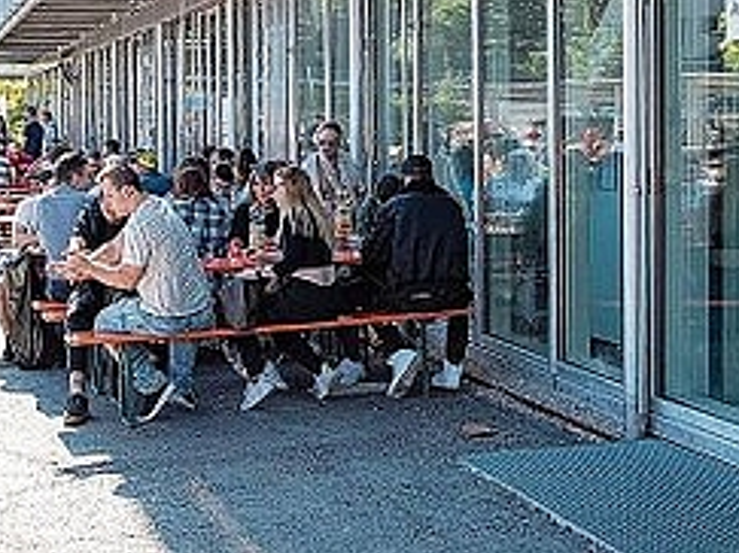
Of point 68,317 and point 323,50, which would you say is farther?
point 323,50

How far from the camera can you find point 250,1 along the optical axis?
16578 mm

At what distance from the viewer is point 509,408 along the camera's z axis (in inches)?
378

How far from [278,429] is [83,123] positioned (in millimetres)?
25576

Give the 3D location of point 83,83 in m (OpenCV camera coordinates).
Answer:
(-5.31, -3.59, 33.32)

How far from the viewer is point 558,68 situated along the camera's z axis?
31.0 ft

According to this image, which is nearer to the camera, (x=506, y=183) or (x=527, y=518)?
(x=527, y=518)

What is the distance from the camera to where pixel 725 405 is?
7.86 m

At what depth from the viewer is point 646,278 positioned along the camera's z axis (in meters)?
8.37

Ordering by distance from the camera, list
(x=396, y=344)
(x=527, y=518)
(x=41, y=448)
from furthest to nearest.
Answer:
1. (x=396, y=344)
2. (x=41, y=448)
3. (x=527, y=518)

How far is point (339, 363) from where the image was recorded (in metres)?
10.2

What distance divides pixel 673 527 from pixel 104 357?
4.63 metres

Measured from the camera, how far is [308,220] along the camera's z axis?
10067 millimetres

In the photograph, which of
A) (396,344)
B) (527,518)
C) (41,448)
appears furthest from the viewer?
(396,344)

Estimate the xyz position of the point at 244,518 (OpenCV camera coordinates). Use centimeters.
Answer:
(-50, 96, 723)

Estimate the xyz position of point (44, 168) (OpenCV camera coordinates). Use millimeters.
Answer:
(-3578, -1191, 19789)

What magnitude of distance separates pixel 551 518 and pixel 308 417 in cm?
271

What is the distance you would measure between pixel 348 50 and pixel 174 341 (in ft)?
14.3

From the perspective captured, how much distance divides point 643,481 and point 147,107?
17646mm

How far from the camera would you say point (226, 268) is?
1041cm

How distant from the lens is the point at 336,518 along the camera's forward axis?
7163 mm

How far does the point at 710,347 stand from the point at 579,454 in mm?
758

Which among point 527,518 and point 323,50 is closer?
point 527,518
